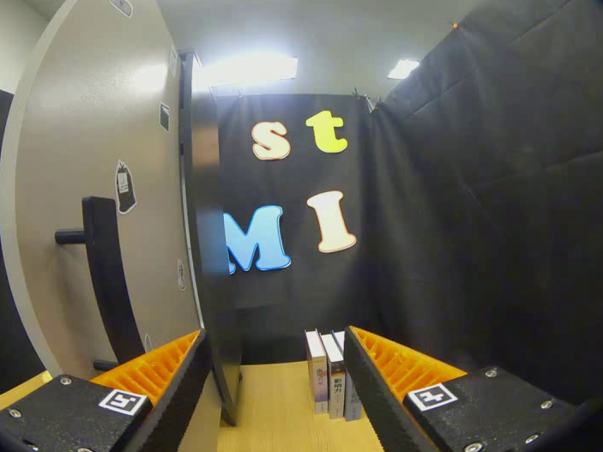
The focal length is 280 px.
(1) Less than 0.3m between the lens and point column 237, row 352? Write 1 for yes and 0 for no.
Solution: 0
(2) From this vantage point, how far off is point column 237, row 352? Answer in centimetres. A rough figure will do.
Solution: 62cm
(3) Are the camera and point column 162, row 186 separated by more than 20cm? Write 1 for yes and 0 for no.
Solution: 1
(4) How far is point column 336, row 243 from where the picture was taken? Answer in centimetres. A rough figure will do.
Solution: 110cm
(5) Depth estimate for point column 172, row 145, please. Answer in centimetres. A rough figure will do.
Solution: 36cm
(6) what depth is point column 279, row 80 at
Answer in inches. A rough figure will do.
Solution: 105in
